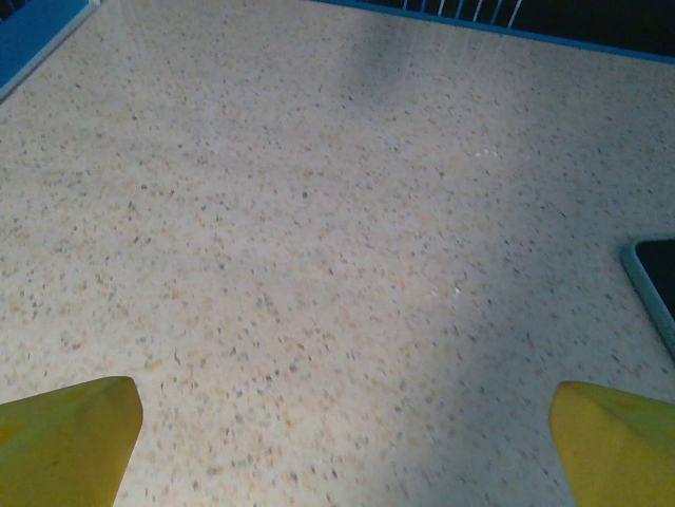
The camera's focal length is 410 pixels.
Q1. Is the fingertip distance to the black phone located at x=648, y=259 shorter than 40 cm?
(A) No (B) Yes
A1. B

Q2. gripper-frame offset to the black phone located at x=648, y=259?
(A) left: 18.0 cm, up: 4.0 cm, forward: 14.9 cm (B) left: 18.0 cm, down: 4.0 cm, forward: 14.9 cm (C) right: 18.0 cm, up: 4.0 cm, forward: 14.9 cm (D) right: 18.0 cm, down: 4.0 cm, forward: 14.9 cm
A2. D

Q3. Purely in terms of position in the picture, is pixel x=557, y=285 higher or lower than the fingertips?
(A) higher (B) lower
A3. A

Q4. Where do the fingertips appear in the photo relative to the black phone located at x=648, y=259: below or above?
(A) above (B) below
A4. B

